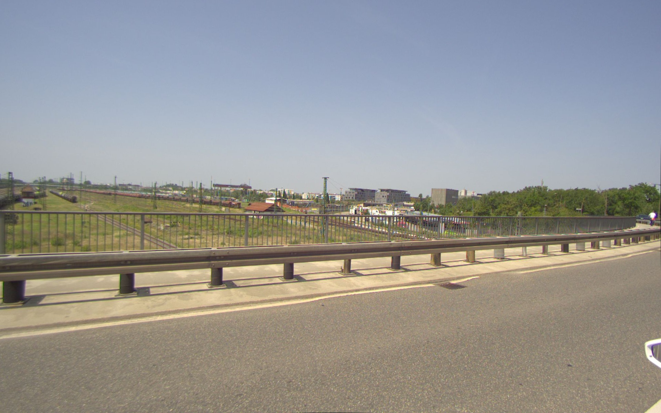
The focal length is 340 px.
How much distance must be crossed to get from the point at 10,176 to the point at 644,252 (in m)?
72.6

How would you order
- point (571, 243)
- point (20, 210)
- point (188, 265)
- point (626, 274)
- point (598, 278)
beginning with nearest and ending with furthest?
point (188, 265) → point (20, 210) → point (598, 278) → point (626, 274) → point (571, 243)

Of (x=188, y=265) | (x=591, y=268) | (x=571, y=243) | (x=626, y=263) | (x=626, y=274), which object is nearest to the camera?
(x=188, y=265)

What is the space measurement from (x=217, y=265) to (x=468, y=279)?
513 cm

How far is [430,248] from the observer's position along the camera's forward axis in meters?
7.91

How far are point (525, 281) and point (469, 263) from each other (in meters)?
1.45

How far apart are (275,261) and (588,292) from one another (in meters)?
5.86

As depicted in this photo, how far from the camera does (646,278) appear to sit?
313 inches

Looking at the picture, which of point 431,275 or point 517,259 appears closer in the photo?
point 431,275

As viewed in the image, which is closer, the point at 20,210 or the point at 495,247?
the point at 20,210

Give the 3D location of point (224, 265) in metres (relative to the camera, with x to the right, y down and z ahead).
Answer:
(-1.79, 0.89, 5.57)

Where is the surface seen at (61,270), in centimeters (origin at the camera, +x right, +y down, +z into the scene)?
(-366, 80, 457)

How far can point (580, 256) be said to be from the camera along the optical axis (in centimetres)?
1092

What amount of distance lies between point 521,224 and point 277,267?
1299cm

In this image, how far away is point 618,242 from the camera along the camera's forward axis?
15111 mm

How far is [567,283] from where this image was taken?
7.10 metres

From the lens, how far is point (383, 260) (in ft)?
27.7

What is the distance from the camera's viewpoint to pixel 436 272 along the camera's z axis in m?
7.59

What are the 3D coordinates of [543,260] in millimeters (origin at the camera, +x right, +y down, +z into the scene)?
(6042, 1430, 9748)

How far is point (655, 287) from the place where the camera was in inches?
272

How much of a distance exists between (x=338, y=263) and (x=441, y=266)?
8.19 ft

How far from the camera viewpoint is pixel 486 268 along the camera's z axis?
8327mm

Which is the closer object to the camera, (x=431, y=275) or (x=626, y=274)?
(x=431, y=275)
